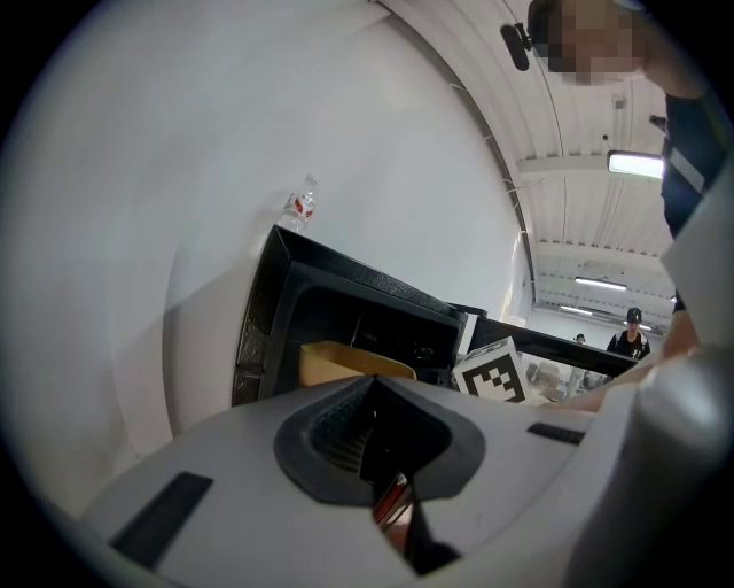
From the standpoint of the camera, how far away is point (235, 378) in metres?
0.110

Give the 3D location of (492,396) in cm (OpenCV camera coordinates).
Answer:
(12.3, 10.5, 13.6)

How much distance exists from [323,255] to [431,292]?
0.791 m

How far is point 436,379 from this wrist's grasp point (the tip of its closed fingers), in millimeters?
169

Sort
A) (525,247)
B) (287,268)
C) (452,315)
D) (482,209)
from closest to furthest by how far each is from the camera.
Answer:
(287,268) → (452,315) → (482,209) → (525,247)

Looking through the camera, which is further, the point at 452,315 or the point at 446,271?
the point at 446,271

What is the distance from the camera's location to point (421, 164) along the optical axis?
67.2cm

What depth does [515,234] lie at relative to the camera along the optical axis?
6.354 ft

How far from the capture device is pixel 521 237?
2234 millimetres

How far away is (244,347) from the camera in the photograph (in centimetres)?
11.3

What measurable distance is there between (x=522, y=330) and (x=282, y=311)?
0.374 meters

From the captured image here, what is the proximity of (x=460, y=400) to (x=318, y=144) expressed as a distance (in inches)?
25.16

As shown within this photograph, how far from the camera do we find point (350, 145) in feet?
1.553

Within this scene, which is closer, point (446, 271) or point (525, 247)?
point (446, 271)

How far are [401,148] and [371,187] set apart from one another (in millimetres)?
272

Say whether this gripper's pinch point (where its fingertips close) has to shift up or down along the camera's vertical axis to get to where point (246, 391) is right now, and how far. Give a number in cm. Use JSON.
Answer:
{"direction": "down", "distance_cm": 2.9}

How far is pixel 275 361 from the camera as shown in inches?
5.04

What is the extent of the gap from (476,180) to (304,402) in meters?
1.529

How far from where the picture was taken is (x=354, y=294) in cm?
16.6

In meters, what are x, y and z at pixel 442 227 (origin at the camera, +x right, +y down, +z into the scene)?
(0.373, -0.329, 0.821)

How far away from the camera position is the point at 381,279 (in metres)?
0.184

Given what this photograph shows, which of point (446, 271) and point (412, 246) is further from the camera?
point (446, 271)

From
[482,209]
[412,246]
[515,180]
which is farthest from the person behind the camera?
[515,180]

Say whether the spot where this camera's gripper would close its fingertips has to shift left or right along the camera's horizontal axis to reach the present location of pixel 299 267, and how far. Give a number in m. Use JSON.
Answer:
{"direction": "left", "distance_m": 0.062}

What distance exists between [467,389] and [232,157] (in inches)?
25.18

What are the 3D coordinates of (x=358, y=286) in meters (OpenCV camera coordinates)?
(-0.011, -0.005, 0.168)

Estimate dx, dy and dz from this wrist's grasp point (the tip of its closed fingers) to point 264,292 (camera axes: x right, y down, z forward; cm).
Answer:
(-8.6, -5.3, 0.7)
